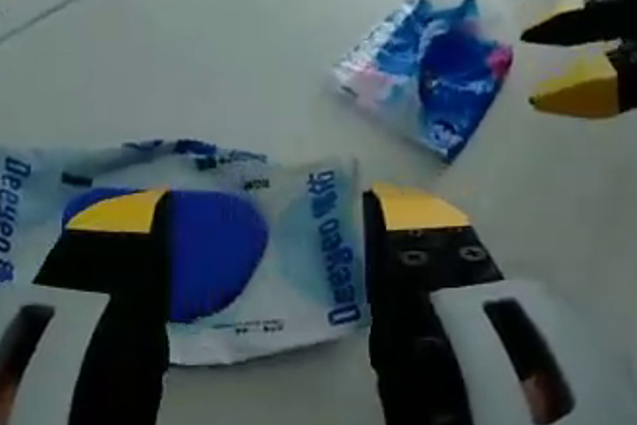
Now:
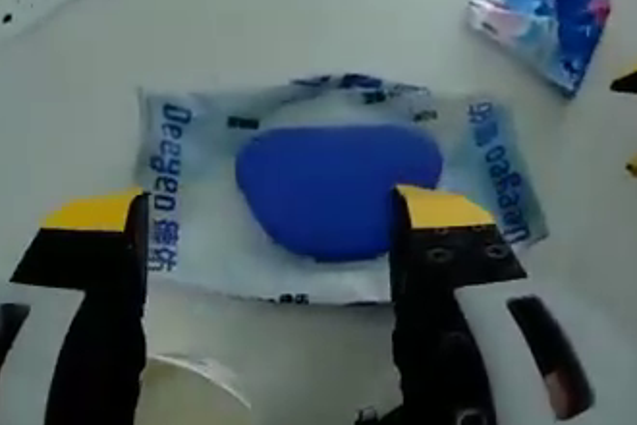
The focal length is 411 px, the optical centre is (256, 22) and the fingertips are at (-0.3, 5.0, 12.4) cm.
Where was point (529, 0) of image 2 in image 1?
[406, 59]
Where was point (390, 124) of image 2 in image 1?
[220, 191]
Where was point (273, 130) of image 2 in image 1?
[101, 189]
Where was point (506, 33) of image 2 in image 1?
[369, 97]
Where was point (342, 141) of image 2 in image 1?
[173, 205]
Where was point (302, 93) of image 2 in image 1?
[133, 156]
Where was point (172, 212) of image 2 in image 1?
[7, 253]
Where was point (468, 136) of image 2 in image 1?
[304, 206]
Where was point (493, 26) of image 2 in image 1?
[354, 89]
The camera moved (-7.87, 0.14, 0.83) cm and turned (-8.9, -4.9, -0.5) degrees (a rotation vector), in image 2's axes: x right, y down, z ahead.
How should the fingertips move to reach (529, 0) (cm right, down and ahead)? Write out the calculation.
Match in image 1: (406, 59)
Lens distortion: too large to triangulate
Depth ≈ 26.8 cm
Right of the camera ≈ 21.2 cm
Down from the camera ≈ -1.7 cm
Offset = (right, down, depth) − fingertips = (21.2, -1.7, 26.8) − (-0.3, 5.0, 12.4) = (21.5, -6.7, 14.4) cm
Would the fingertips close on that exact spot? no
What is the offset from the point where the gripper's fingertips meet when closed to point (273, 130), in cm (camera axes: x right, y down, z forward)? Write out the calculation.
Match in image 1: (101, 189)
Lens distortion: too large to triangulate
Depth ≈ 21.6 cm
Right of the camera = (x − centre x) × depth / focal length = (273 − 256) × 21.6 / 411 = 0.9 cm
Down from the camera = (y − centre y) × depth / focal length = (130 − 22) × 21.6 / 411 = 5.7 cm
Offset = (right, down, depth) − fingertips = (0.9, 5.7, 21.6) − (-0.3, 5.0, 12.4) = (1.2, 0.7, 9.2) cm
Would the fingertips close on that exact spot? no
